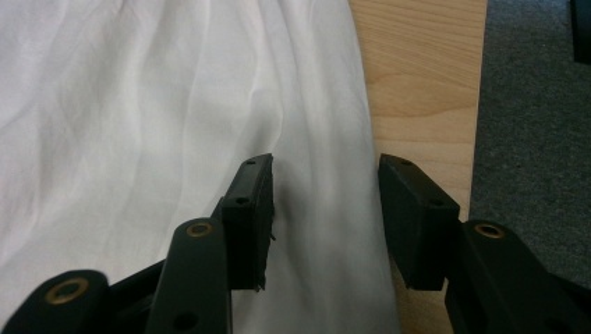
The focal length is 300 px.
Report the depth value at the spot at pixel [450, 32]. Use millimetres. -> Somewhere near 152 millimetres.
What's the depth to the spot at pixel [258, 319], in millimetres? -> Looks like 88 millimetres.
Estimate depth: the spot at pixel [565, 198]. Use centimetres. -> Its depth is about 75.8 centimetres.
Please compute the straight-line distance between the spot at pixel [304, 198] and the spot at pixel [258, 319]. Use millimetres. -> They're about 39 millimetres apart.
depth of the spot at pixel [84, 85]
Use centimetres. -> I'd say 13.1 centimetres.
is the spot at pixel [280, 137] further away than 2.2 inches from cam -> Yes.
